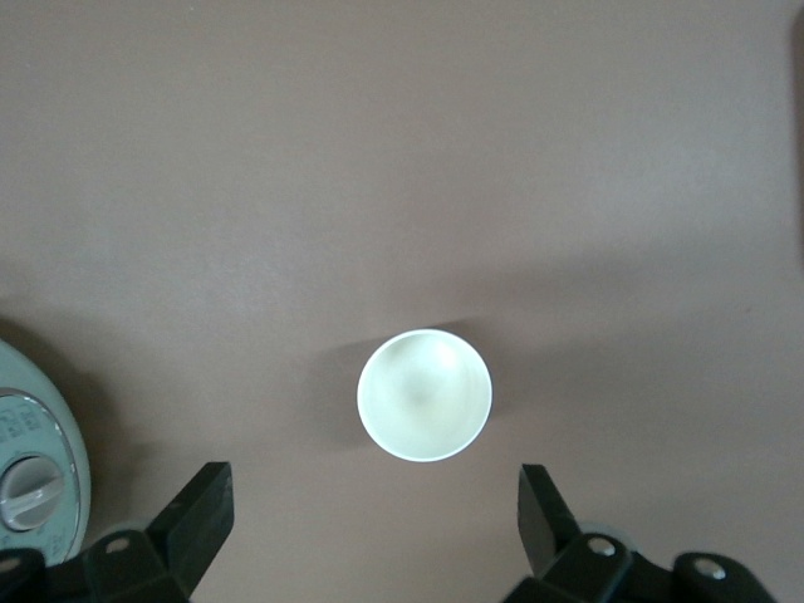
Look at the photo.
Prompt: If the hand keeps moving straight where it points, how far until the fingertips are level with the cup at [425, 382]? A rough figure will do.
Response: About 0.20 meters, forward only.

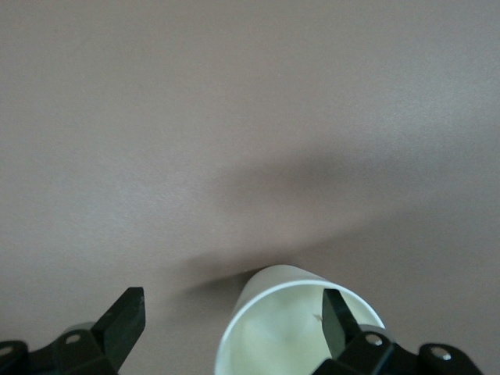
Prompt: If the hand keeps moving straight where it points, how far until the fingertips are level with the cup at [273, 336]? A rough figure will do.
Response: About 0.04 meters, forward only.

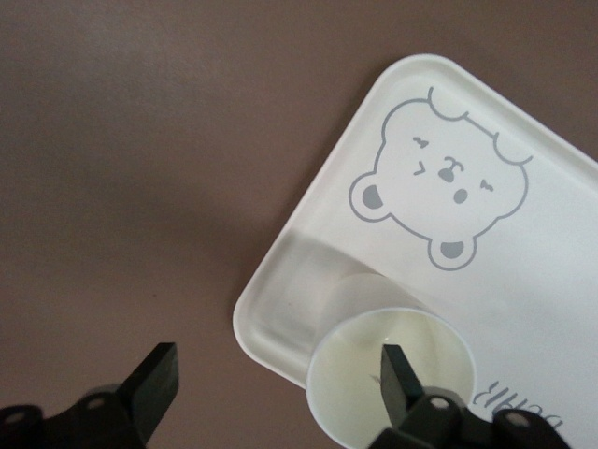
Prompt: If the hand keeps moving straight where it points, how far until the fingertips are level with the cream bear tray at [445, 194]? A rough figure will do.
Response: About 0.07 meters, forward only.

